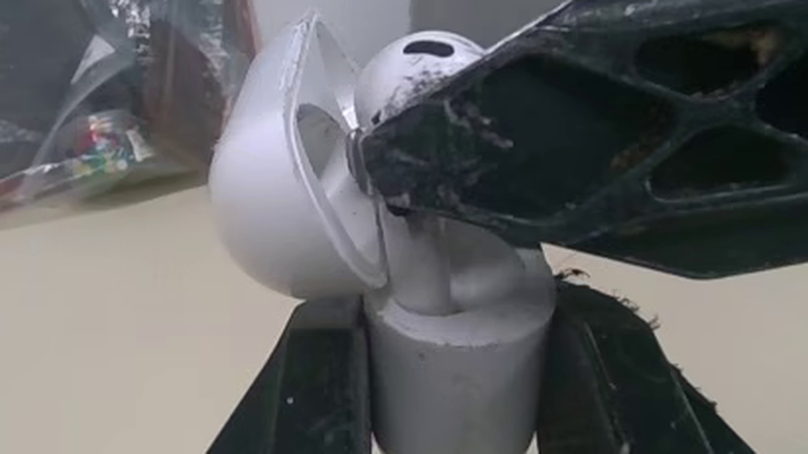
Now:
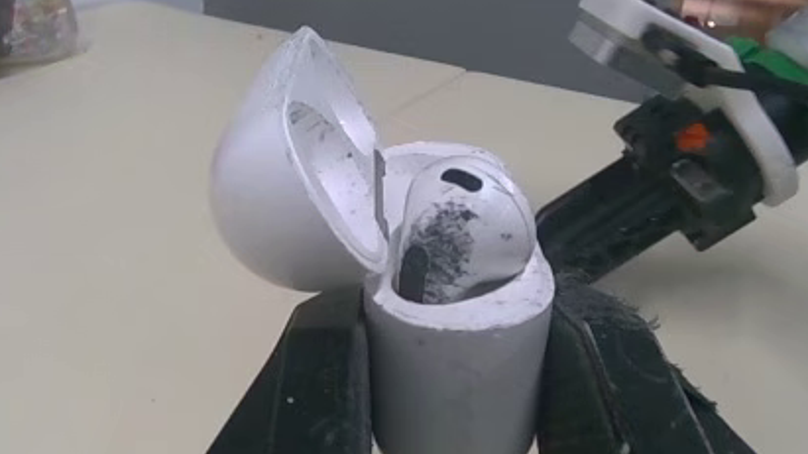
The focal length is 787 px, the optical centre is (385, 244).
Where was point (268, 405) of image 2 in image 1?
on the gripper
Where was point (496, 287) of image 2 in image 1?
moved
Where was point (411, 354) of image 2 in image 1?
on the gripper
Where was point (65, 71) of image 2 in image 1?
hidden
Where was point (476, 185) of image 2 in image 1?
moved
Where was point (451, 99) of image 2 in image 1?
hidden
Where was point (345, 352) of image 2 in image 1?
on the gripper
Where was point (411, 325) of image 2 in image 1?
moved
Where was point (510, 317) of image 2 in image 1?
moved
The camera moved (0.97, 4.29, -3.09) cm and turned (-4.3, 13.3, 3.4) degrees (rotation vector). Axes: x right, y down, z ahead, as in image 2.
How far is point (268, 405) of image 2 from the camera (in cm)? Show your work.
In image 1: it moves with the camera, so can't triangulate
Depth by eye ≈ 6.9 cm
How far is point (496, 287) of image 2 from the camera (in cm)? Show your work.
In image 1: it moved, so can't triangulate
Depth by eye ≈ 8.0 cm
